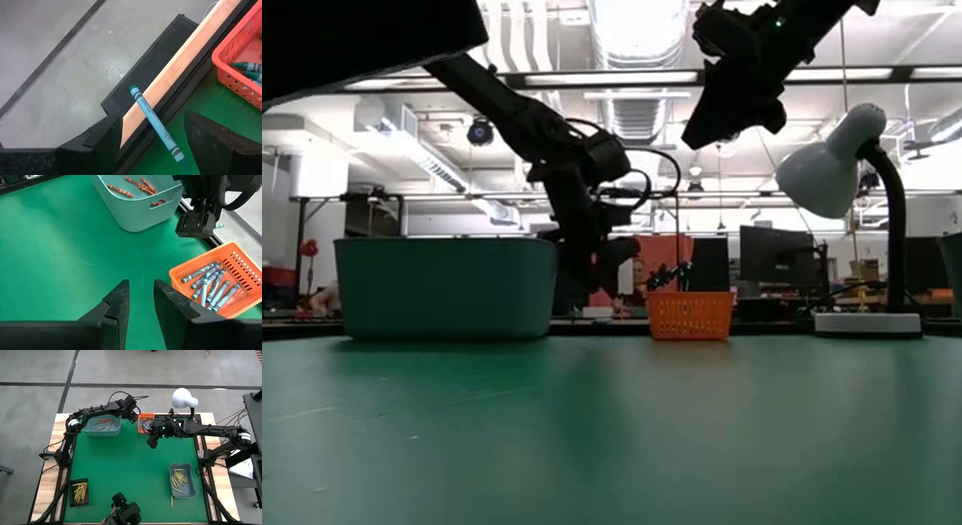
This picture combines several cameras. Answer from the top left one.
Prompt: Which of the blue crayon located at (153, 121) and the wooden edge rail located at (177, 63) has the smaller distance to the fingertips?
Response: The blue crayon.

